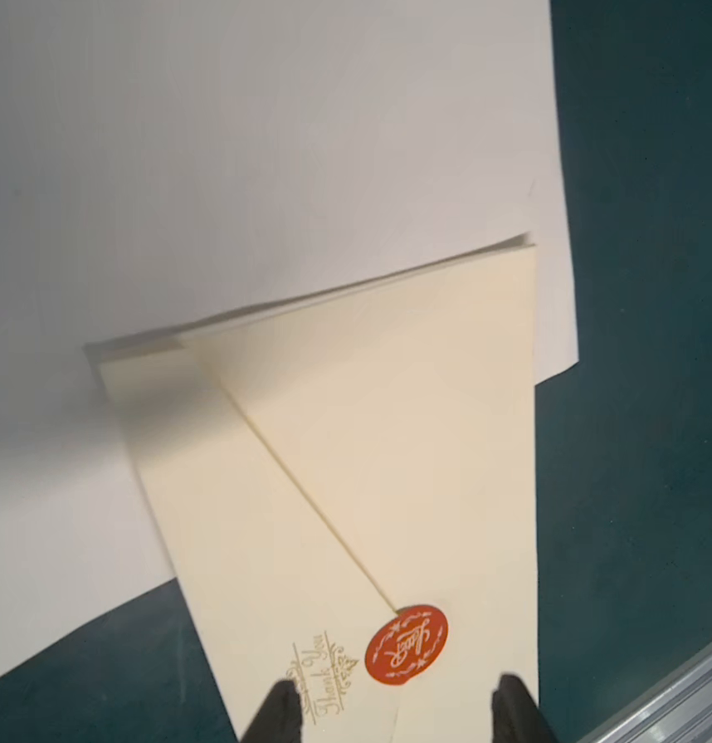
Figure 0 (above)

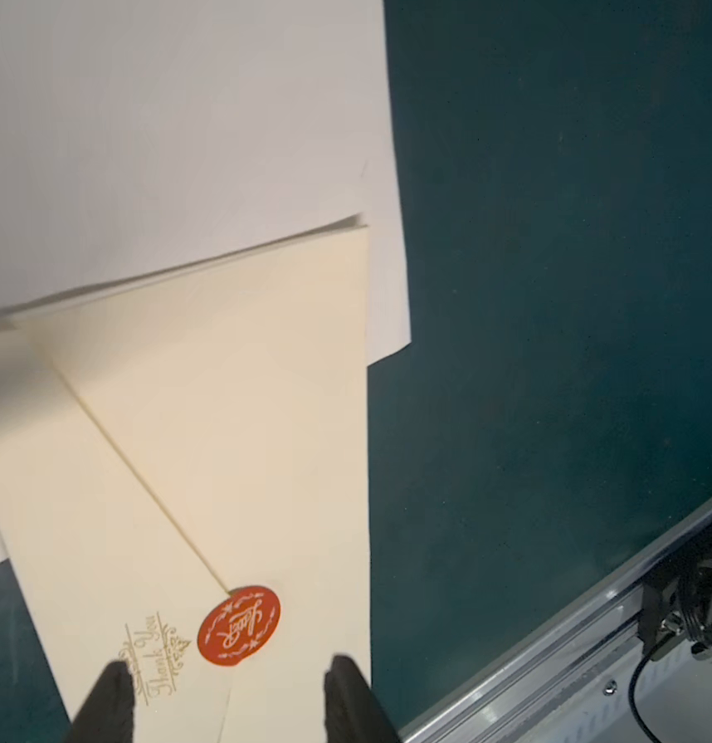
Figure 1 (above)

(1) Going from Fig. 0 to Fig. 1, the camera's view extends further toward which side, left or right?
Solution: right
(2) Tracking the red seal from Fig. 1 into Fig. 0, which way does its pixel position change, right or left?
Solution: right
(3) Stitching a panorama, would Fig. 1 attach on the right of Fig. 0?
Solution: yes
